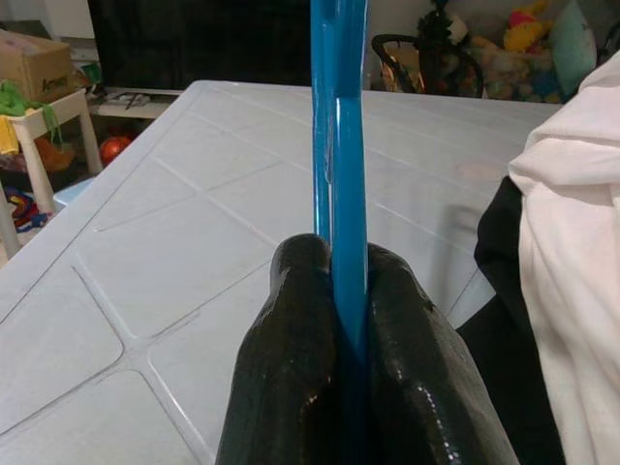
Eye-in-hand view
Distance from the spot at pixel x=187, y=345 to the spot at pixel x=336, y=165?
a: 15.4 cm
b: 24.1 cm
-> a
Give the depth of the spot at pixel x=567, y=414 relative to the camera.
a: 15.7 cm
b: 9.8 cm
-> a
So how far away from us is the spot at pixel x=187, y=345 in this picture?
a: 12.2 cm
b: 19.7 cm
c: 31.8 cm
d: 7.5 cm
-> b
